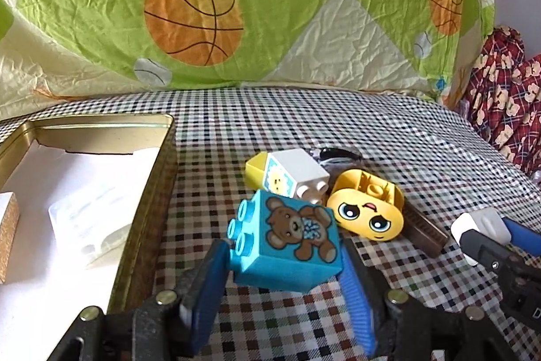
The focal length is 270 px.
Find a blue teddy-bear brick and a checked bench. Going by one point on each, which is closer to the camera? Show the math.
Blue teddy-bear brick: at (289, 246), depth: about 9.9 cm
Checked bench: at (289, 360), depth: about 12.4 cm
Compare the depths: 9.9 < 12.4
Closer to the camera: blue teddy-bear brick
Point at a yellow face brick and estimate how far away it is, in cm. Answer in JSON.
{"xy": [366, 213], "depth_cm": 19.3}
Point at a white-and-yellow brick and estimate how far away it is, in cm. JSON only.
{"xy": [289, 171], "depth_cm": 18.4}
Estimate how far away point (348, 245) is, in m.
0.108
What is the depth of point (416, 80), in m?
0.545
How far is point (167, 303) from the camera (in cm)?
7.2
